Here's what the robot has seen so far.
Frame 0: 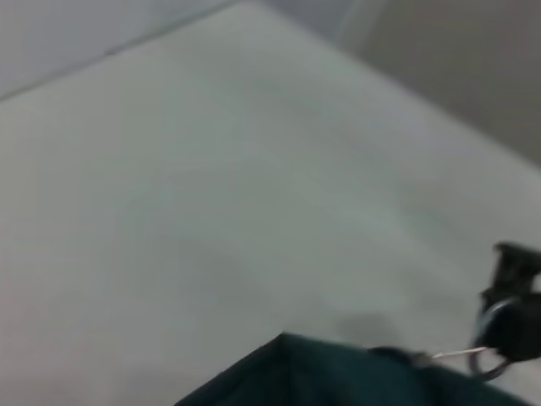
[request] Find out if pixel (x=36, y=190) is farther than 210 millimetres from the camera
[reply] Yes
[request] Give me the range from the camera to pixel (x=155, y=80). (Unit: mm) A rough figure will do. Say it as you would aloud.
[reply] Six hundred twenty millimetres
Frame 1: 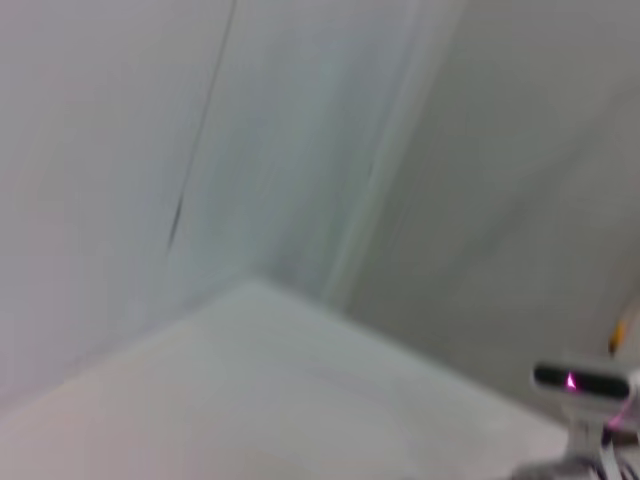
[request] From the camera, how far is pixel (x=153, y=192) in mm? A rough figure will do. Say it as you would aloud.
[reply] Five hundred thirty-three millimetres
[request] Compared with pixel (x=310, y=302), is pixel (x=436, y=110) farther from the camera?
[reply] Yes
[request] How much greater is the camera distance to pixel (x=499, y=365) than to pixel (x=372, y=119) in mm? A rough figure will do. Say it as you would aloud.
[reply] Three hundred eighty-five millimetres
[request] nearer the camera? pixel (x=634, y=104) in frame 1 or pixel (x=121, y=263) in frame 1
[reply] Pixel (x=121, y=263) in frame 1
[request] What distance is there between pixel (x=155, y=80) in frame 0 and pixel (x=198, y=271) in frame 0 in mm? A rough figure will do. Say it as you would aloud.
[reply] Two hundred twelve millimetres
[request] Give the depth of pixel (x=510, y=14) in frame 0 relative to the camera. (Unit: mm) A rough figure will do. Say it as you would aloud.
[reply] One thousand three hundred thirty-nine millimetres
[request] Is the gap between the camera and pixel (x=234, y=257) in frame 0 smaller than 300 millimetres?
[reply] No
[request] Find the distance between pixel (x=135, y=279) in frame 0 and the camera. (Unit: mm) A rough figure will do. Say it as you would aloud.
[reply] Four hundred forty-five millimetres
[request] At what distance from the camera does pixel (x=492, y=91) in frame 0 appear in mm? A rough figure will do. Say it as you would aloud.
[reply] One thousand three hundred ninety-seven millimetres
